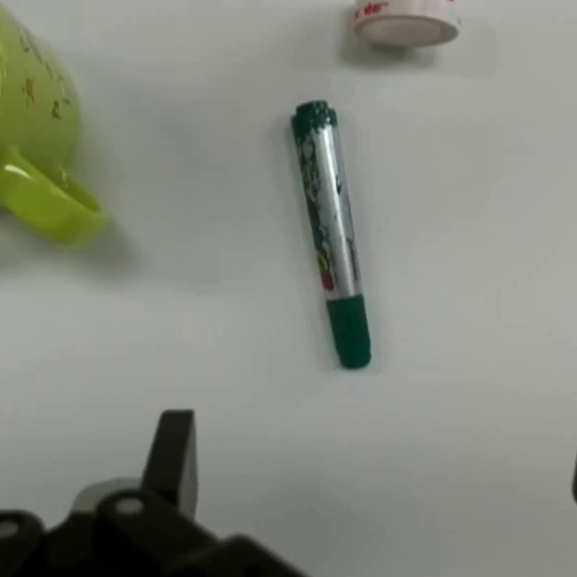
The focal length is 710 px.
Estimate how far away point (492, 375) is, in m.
0.333
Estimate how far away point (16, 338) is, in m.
0.331
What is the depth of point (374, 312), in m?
0.329
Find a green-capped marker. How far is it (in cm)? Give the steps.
Position in the image: (334, 233)
Edge pixels: (310, 102), (351, 369)
Apparent size = √((351 − 310)² + (369 − 102)²) = 270 px
True size ≈ 11.8 cm
Distance = focal length × true size ÷ apparent size = 710 × 11.8 ÷ 270 = 31.0 cm
